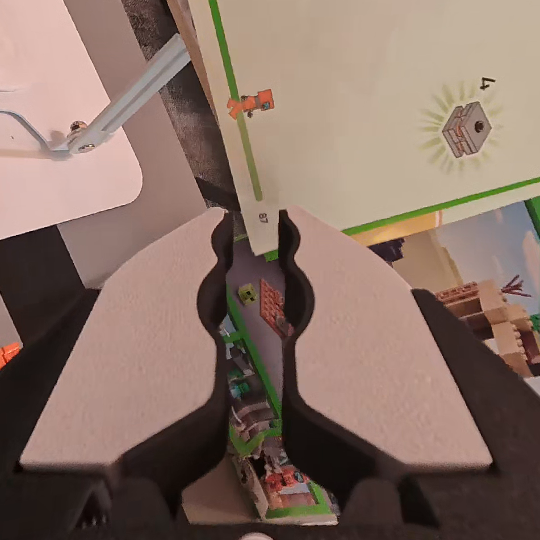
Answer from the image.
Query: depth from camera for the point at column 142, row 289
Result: About 0.095 meters.
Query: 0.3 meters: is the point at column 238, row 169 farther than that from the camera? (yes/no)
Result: No.
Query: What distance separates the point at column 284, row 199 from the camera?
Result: About 0.147 meters.
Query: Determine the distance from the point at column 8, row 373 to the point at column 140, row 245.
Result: About 0.253 meters.
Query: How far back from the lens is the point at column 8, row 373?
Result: About 0.076 meters.
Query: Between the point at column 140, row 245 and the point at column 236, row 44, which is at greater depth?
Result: The point at column 140, row 245.
